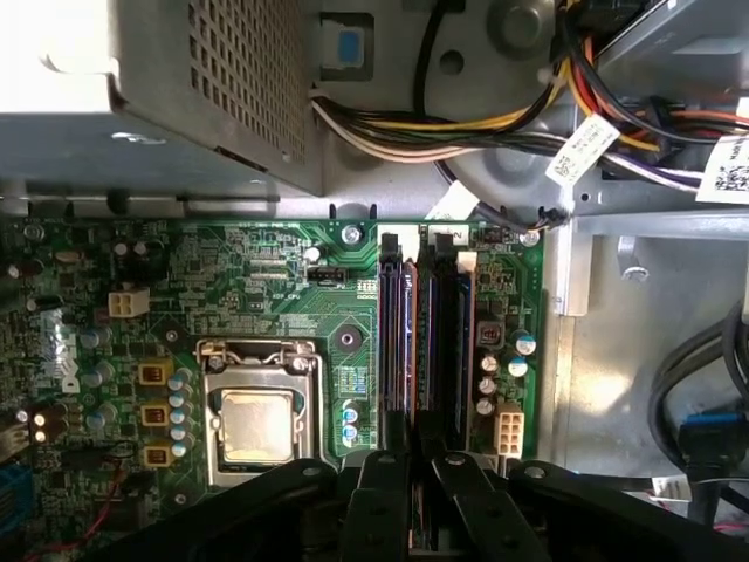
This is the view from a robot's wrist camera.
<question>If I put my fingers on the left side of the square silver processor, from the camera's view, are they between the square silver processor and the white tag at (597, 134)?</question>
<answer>No</answer>
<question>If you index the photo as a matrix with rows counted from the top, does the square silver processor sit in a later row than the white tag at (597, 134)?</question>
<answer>Yes</answer>
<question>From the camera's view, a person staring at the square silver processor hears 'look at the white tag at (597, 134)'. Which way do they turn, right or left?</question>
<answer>Right</answer>
